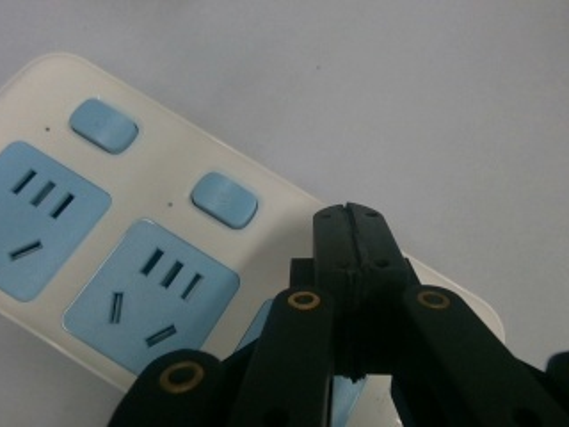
### What's the actual width across the blue switch at pixel x=98, y=121?
approximately 12 millimetres

### From end to end, how long is the blue switch at pixel x=98, y=121?
approximately 19 millimetres

### Estimate the camera's range to the blue switch at pixel x=98, y=121.
approximately 114 millimetres

